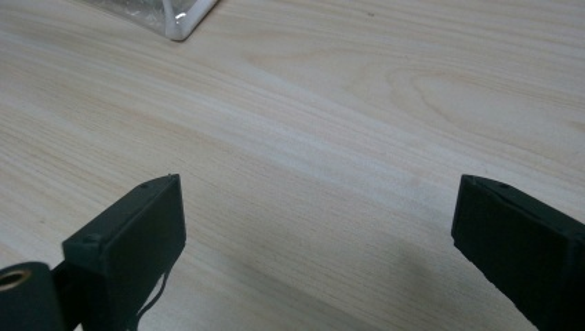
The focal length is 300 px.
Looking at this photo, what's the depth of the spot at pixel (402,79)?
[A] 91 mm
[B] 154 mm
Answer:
B
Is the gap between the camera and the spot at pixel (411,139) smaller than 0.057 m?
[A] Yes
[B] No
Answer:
B
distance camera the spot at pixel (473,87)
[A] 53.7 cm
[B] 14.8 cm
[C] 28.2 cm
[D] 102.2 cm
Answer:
B
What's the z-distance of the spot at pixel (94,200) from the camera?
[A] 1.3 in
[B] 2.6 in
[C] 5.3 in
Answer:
C
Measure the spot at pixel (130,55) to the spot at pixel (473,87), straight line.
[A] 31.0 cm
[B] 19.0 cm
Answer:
B
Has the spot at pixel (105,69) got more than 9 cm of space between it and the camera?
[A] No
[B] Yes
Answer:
B
